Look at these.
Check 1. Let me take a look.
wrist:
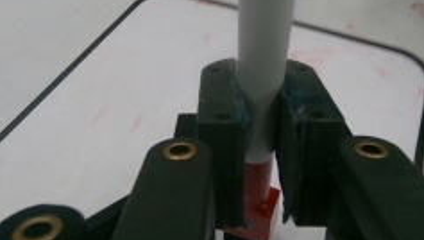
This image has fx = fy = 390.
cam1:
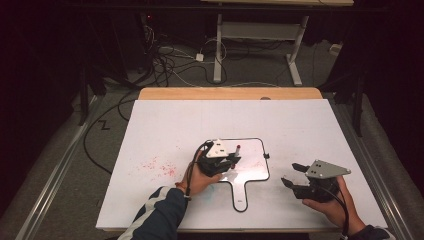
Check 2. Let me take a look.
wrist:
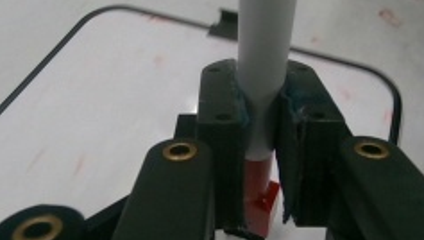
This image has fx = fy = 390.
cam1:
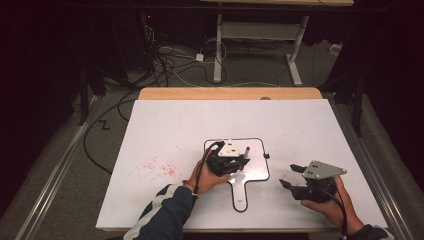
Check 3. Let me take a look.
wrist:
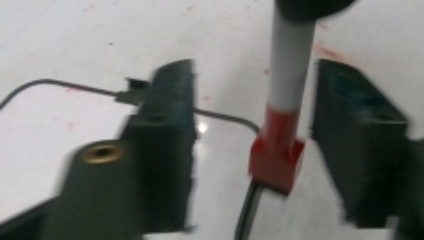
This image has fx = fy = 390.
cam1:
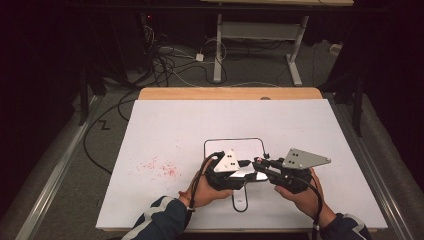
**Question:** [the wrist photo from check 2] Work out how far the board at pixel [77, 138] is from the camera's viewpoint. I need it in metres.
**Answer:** 0.160 meters

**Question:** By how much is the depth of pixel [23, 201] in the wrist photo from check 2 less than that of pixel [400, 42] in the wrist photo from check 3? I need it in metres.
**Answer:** 0.120 meters

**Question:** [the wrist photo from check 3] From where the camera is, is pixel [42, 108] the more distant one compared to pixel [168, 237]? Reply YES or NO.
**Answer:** YES

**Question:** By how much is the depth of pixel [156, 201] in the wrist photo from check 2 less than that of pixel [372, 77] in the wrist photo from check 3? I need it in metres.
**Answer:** 0.178 meters

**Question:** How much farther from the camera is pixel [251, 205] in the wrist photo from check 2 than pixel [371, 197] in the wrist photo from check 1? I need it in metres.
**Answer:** 0.047 meters

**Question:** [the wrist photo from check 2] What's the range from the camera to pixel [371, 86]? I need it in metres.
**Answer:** 0.170 meters

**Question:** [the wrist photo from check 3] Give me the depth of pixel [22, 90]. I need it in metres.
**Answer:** 0.247 meters

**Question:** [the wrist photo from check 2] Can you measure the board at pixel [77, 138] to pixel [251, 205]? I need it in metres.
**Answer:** 0.085 meters

